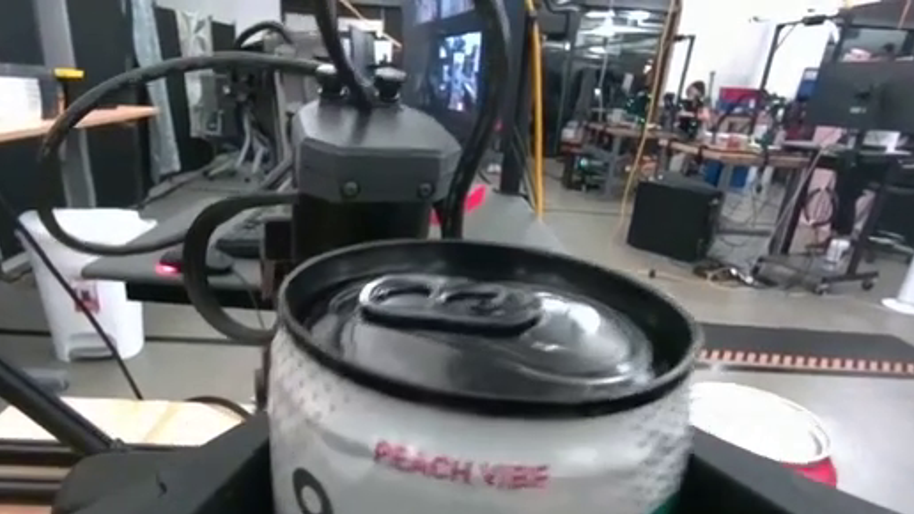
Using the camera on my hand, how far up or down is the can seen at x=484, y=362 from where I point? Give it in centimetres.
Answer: Moving 2.5 cm up aligns it.
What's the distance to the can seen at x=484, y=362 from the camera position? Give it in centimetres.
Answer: Looks like 7.3 cm.
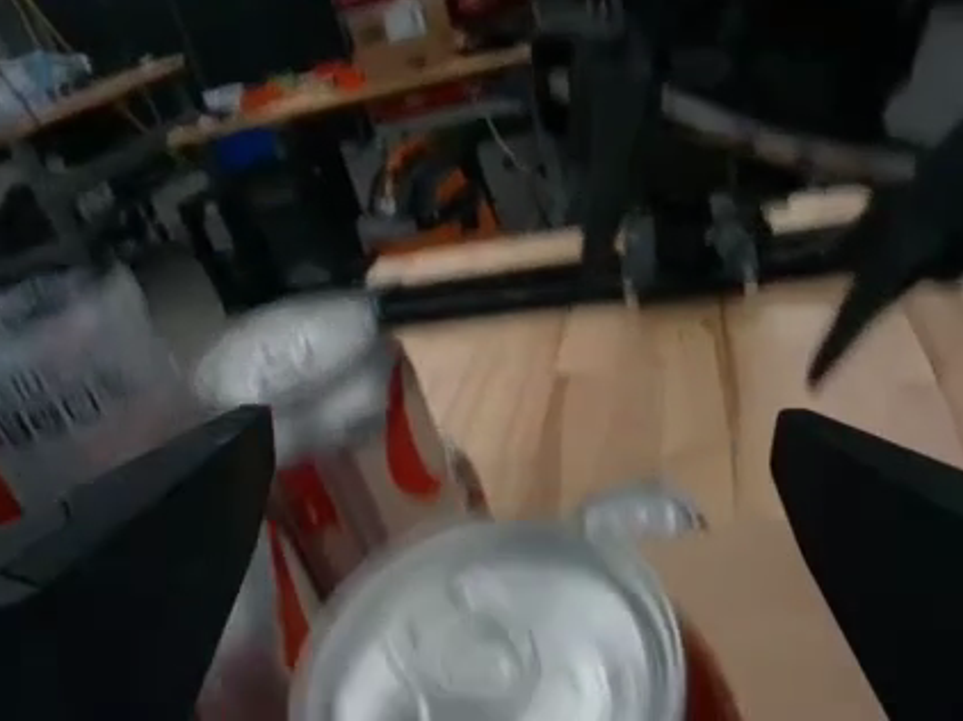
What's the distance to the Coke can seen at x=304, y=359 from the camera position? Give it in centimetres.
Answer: Looks like 20.5 cm.
